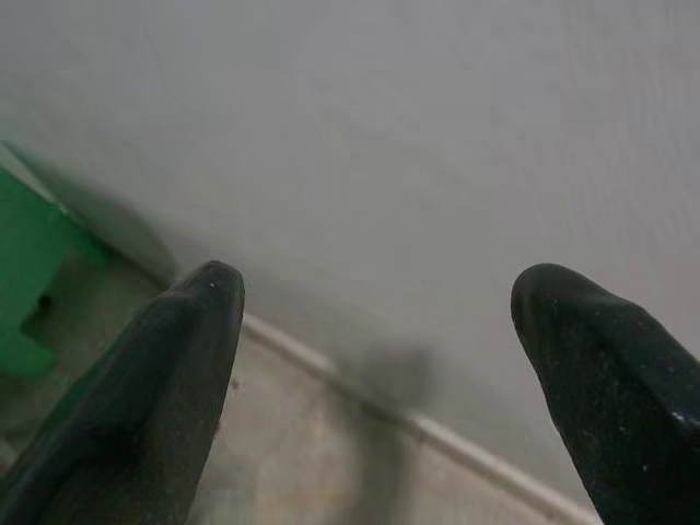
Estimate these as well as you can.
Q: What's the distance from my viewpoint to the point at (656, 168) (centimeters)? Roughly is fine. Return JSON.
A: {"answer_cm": 14}
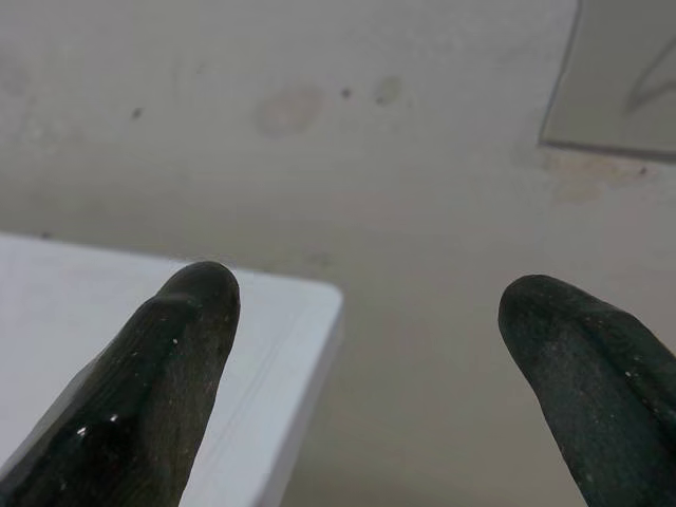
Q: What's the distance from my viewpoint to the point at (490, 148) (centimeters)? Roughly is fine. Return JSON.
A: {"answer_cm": 40}
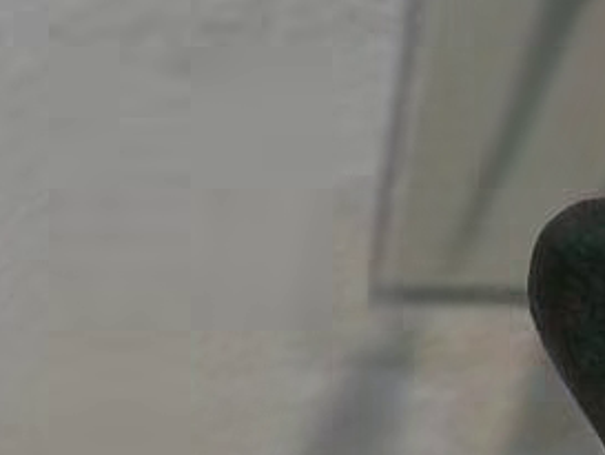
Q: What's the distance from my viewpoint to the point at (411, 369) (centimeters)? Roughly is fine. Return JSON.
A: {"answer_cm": 25}
